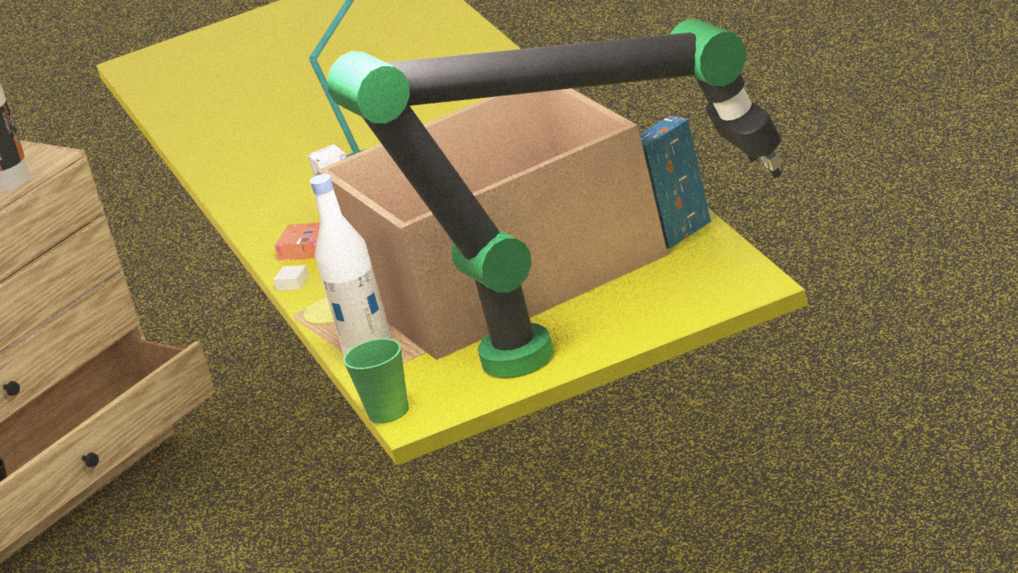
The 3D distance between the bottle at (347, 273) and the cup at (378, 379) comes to 20 cm.
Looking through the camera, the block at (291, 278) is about 502 cm away.
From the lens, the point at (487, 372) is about 463 cm away.
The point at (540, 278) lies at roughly 475 cm from the camera.
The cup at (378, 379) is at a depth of 453 cm.
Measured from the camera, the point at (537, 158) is 502 cm away.
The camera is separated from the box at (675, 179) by 484 cm.
